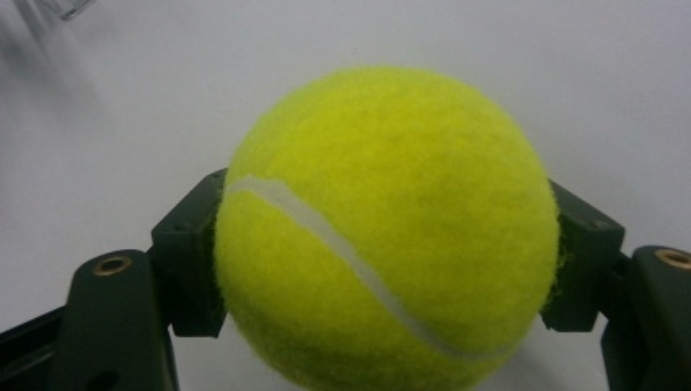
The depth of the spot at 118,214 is 18 cm.
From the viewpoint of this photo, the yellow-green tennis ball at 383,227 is 5 cm away.
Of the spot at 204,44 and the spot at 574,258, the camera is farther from the spot at 204,44.
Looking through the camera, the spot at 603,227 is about 7 cm away.
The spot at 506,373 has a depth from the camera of 12 cm.
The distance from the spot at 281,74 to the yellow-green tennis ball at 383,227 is 16 cm.
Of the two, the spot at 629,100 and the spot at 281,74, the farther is the spot at 281,74.
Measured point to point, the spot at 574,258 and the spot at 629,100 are 11 cm apart.
